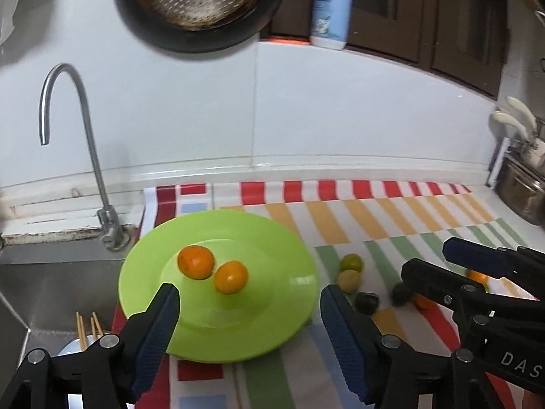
Between the small orange at pixel [195, 261] and the faucet at pixel [115, 237], the one that lies farther from the camera is the faucet.
A grasp on the small orange at pixel [195, 261] requires a jaw opening of about 3.9 centimetres.
The depth at the green plate at pixel [220, 328] is 24.4 centimetres.
